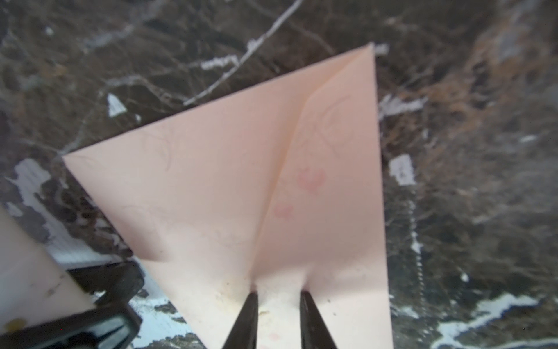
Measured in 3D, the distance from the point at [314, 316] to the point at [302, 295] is 1.4 cm.
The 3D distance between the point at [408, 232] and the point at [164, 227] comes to 9.8 cm.
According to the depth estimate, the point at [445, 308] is 8.9 cm from the camera.
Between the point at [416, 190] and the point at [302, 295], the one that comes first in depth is the point at [416, 190].
